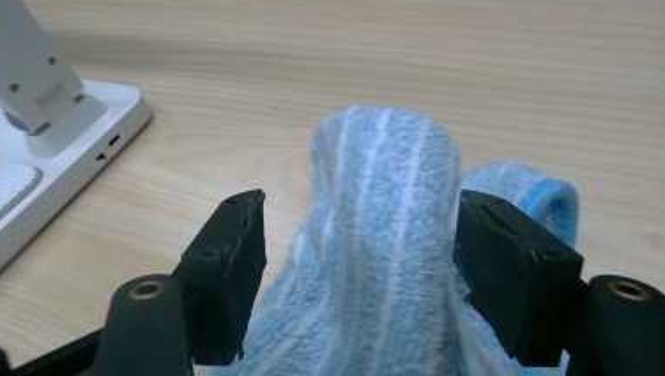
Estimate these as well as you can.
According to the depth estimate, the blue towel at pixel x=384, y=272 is 12.8 centimeters from the camera.
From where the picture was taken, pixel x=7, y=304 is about 17.2 centimeters away.
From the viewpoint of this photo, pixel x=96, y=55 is 31.1 centimeters away.
